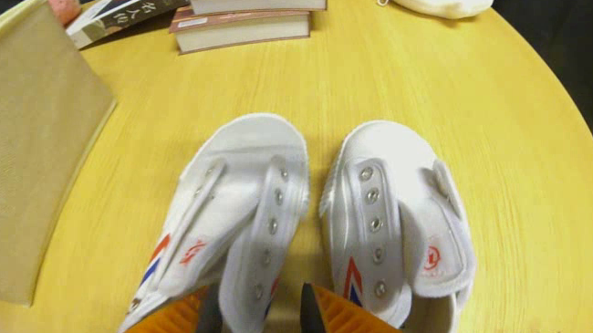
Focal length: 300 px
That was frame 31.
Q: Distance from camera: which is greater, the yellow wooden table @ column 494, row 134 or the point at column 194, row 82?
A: The point at column 194, row 82
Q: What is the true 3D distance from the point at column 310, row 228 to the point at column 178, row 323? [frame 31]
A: 12.4cm
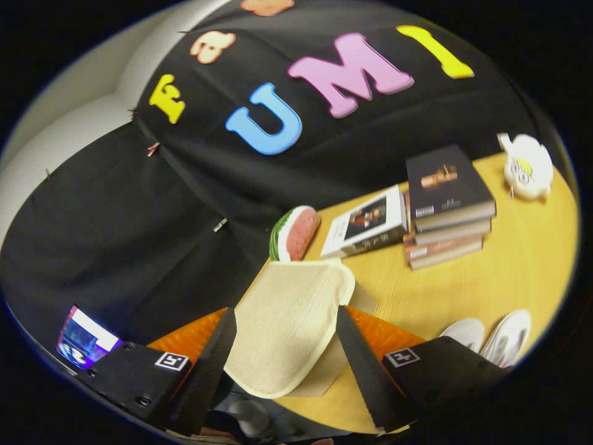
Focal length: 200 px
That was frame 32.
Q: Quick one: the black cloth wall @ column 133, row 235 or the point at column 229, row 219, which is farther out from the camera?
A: The point at column 229, row 219
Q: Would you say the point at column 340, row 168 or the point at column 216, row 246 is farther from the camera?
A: The point at column 216, row 246
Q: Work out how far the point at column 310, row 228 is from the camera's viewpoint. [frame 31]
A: 20.6cm
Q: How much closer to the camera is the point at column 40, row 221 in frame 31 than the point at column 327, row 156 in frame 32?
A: 59.5cm
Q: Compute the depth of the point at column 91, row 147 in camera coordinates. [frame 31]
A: 25.7cm
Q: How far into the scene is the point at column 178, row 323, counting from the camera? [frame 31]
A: 9.8cm
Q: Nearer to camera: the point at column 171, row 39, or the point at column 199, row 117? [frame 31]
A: The point at column 199, row 117
